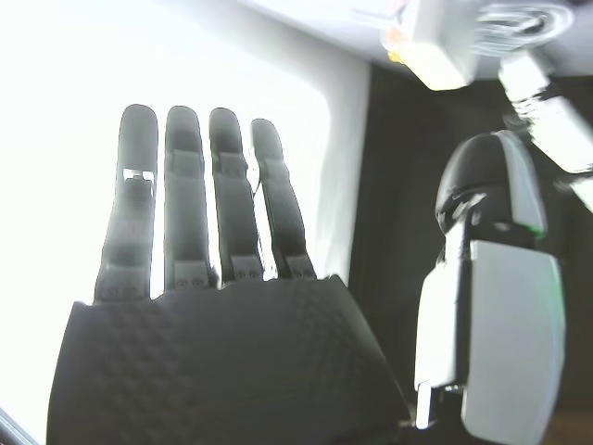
1. How far is pixel (x=6, y=179) from where the picture was taken? In m, please.
Roughly 0.337 m.
2. For this image, determine the depth of pixel (x=86, y=213). In m, please.
Roughly 0.392 m.
3. Does pixel (x=119, y=60) appear closer to the camera than pixel (x=282, y=55) in this picture? Return a boolean.
True
4. How far into the scene is pixel (x=212, y=56), counting from the camera? In m, please.
Roughly 0.431 m.
5. How far is pixel (x=258, y=92) from where the picture was taken? In m, please.
Roughly 0.484 m.
6. Would you say pixel (x=220, y=38) lies more than 0.58 m from where the camera is? Return a boolean.
False
